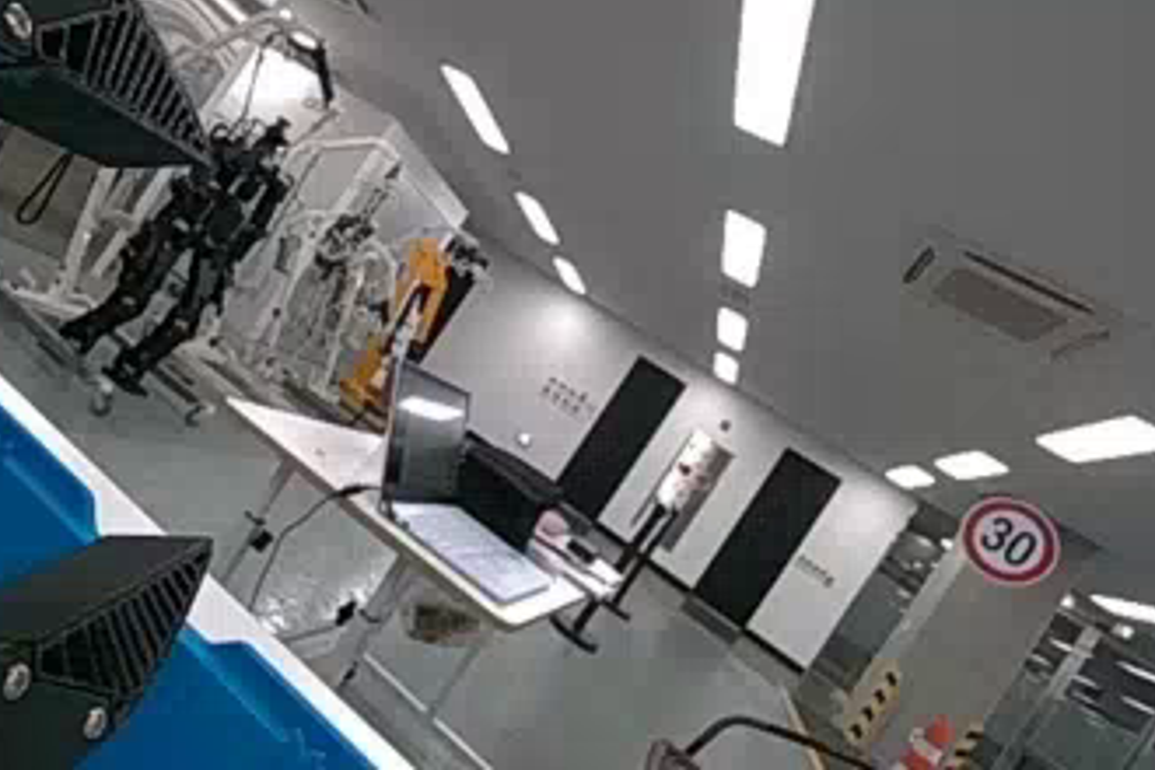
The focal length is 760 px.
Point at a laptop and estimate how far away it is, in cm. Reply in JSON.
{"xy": [432, 404], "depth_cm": 134.5}
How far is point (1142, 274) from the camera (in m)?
3.002
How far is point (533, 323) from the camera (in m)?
7.637
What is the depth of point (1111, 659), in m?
7.374
